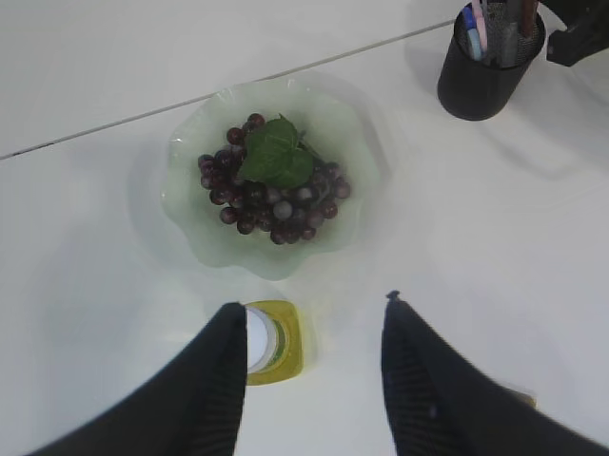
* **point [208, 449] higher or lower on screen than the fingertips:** Lower
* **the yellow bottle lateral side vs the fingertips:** Left
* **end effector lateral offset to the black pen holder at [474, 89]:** Right: 167 millimeters
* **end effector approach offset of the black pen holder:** 391 millimeters
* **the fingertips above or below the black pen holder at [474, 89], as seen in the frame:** Below
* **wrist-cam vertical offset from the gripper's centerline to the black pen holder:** Up: 18 millimeters
